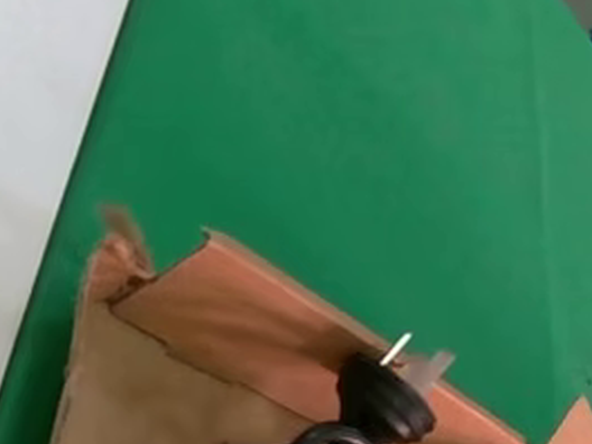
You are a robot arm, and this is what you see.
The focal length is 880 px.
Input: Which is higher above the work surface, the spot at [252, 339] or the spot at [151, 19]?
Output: the spot at [252, 339]
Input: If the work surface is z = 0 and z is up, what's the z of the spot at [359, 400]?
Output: 58 millimetres
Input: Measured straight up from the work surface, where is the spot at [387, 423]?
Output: 63 millimetres
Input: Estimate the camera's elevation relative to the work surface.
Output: 235 millimetres
